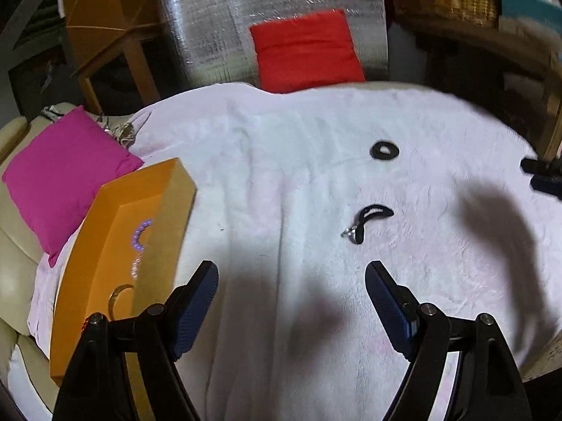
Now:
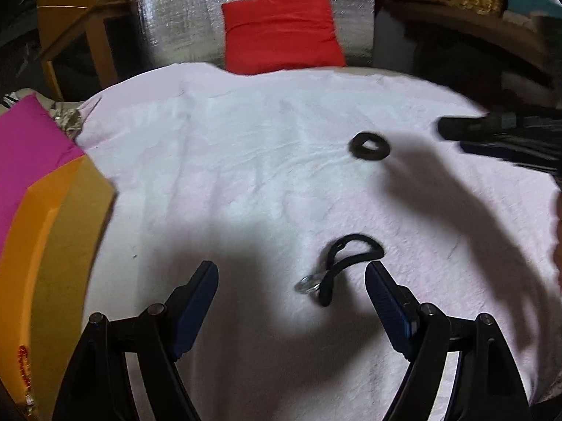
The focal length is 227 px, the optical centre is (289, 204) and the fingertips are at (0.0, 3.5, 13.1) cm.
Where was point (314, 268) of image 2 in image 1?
[351, 224]
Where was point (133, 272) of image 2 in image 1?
[223, 239]
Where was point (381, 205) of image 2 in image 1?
[392, 187]
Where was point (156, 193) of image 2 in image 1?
[232, 187]
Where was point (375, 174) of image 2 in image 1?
[388, 168]
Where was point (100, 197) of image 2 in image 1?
[188, 189]
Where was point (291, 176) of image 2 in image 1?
[332, 172]
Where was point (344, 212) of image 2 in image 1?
[368, 193]
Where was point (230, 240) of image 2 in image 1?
[298, 211]
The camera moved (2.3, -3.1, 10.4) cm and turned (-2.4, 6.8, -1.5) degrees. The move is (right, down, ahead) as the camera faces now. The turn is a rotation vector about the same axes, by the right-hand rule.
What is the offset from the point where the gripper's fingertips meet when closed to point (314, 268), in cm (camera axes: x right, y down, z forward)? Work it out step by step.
In image 1: (351, 224)
Lens distortion: small
Without the rotation = (351, 224) rotated by (2.4, -6.8, 1.5) degrees = (322, 215)
Parallax in y = 215 - 268 = -53 px
Pixels from centre = 215 - 204 = 11 px
Depth = (focal length * move down - pixels from centre * move ahead) / parallax = (227 * (-3.1) - 11 * 10.4) / (-53) = (-703.7 - 114.4) / (-53) = -818.1 / (-53) = 15.4 cm
Right of the camera ~ 1.8 cm
Down from the camera ~ 4.5 cm
From the fingertips = (right, down, depth) - fingertips = (1.8, 4.5, 15.4) - (0.0, 3.5, 13.1) = (1.8, 1.0, 2.3) cm
Between the fingers? no
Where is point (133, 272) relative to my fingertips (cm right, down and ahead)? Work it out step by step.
In image 1: (223, 239)
Lens distortion: too large to triangulate
Depth by eye ~ 15.8 cm
Right of the camera ~ -13.7 cm
Down from the camera ~ 6.0 cm
From the fingertips = (right, down, depth) - fingertips = (-13.7, 6.0, 15.8) - (0.0, 3.5, 13.1) = (-13.7, 2.5, 2.7) cm
Between the fingers? no
